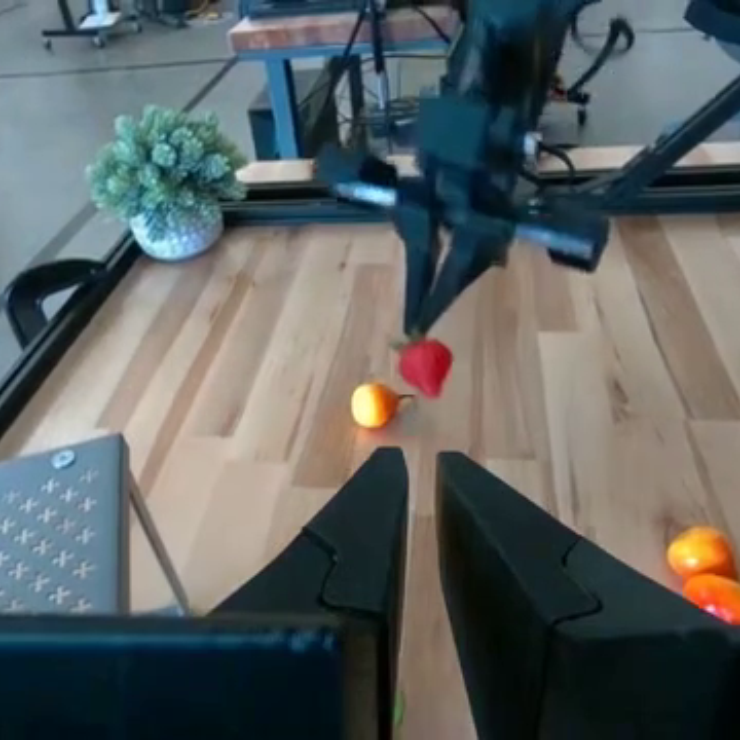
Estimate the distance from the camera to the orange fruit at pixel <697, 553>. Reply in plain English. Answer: The orange fruit at pixel <697, 553> sits about 34.4 centimeters away.
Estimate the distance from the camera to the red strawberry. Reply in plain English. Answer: The red strawberry sits about 38.2 centimeters away.
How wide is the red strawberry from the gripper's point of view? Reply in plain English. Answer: I'd estimate 3.0 centimeters.
